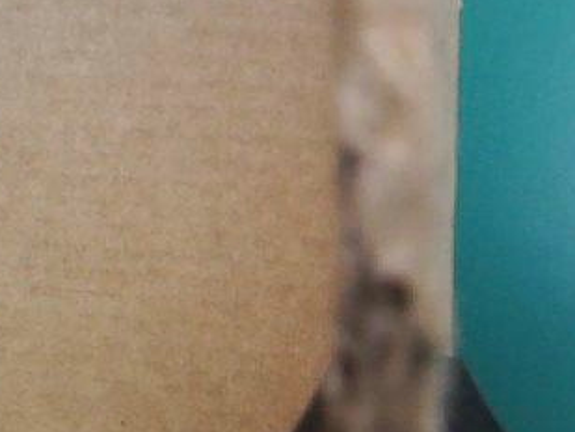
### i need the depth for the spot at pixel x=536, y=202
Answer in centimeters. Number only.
35.6

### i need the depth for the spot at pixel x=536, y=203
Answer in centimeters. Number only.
35.6

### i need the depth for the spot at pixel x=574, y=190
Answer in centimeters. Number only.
35.0

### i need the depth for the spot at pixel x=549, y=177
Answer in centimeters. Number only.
35.6

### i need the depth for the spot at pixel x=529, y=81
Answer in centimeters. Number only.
36.9

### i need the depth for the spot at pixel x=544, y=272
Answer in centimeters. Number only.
34.8

